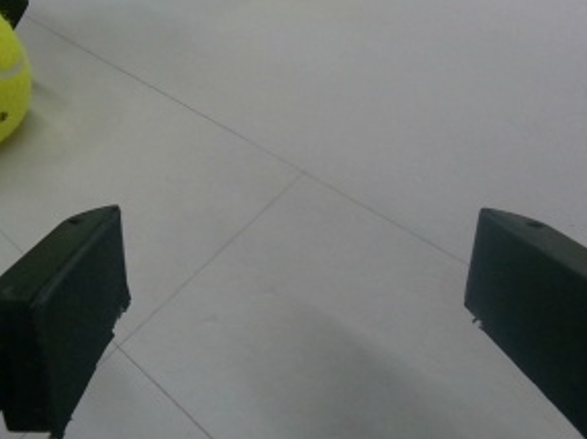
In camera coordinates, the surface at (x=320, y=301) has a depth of 5.6 inches.
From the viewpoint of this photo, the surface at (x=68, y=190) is 6.5 inches away.
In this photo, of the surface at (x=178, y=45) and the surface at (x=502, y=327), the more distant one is the surface at (x=178, y=45).
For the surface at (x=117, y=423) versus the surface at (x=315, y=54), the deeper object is the surface at (x=315, y=54).
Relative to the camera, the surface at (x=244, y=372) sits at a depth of 5.0 inches.
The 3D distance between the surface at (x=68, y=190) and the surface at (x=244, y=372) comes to 3.9 inches.
